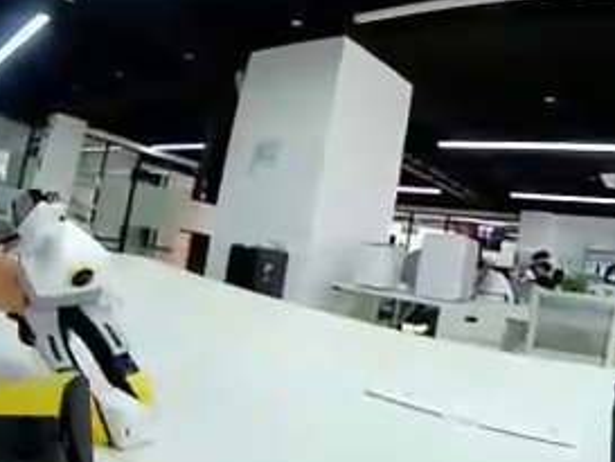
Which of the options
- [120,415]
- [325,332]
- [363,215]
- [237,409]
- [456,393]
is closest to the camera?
[120,415]

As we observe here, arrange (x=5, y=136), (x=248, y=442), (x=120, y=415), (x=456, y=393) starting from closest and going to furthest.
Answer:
(x=120, y=415), (x=248, y=442), (x=456, y=393), (x=5, y=136)

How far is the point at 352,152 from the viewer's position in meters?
3.600

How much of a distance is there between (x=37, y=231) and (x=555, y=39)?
365.6cm

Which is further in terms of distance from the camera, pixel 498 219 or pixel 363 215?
pixel 498 219

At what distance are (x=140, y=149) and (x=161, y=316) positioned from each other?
198.76 inches

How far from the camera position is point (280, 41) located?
3908 millimetres

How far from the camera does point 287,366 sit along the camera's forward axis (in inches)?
28.94

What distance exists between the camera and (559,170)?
193.93 inches

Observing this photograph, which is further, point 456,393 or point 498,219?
point 498,219

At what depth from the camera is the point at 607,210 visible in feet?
16.508

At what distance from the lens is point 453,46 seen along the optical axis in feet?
11.447

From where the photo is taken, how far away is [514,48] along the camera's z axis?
3.297 meters

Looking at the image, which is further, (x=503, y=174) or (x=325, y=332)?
(x=503, y=174)

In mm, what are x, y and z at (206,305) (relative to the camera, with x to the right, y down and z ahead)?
(-260, 193, 1198)

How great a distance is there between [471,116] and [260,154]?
2.343 metres

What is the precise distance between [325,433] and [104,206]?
5693 millimetres

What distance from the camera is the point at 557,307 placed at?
199.5 centimetres

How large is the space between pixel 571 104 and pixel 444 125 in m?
1.482

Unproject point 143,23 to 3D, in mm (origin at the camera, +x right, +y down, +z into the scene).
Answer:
(-1563, -1867, 3926)

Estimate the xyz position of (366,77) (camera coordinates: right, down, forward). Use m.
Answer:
(0.462, -1.224, 3.659)

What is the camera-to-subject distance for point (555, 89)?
3.713 metres

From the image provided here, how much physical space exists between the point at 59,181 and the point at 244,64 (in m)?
2.940
